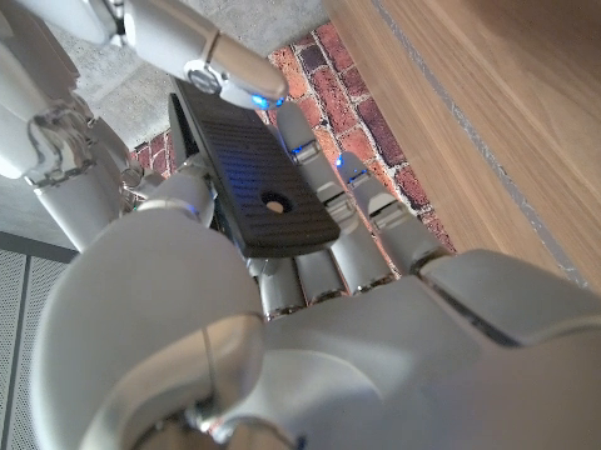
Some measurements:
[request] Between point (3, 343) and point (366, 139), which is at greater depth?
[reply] Point (3, 343) is the more distant one.
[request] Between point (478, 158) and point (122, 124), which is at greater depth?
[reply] Point (122, 124) is the more distant one.
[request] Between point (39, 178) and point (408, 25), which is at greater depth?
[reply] Point (408, 25) is the more distant one.
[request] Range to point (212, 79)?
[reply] Around 11.6 cm.
